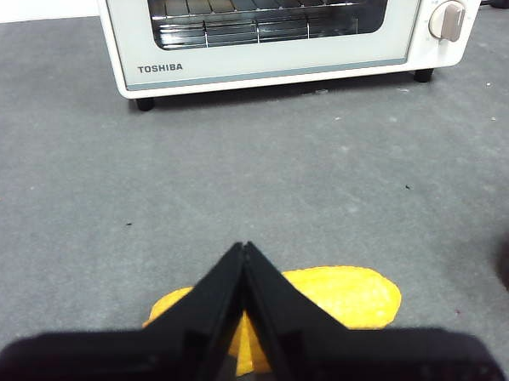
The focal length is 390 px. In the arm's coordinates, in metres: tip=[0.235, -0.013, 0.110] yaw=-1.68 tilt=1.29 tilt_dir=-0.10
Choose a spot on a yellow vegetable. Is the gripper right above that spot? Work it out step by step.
Yellow vegetable: at (347, 294)
Going straight down, the gripper lands: below the image
Offset right in the image ≈ 0.050 m
Offset up in the image ≈ 0.041 m
Image right, in the arm's axes = (cos(yaw), sin(yaw)) = (cos(-1.68), sin(-1.68)) = (-0.109, -0.994)
Image up, in the arm's axes = (-sin(yaw), cos(yaw)) = (0.994, -0.109)
Move = offset right × image right + offset up × image up = 0.050 × (-0.109, -0.994) + 0.041 × (0.994, -0.109) = (0.035, -0.054) m
Goal = tip + move = (0.235, -0.013) + (0.035, -0.054) = (0.270, -0.067) m
Distance to move = √(0.035² + (-0.054)²) = 0.064 m
Lined up (within 0.02 m)? 0.064 ≥ 0.02, so no
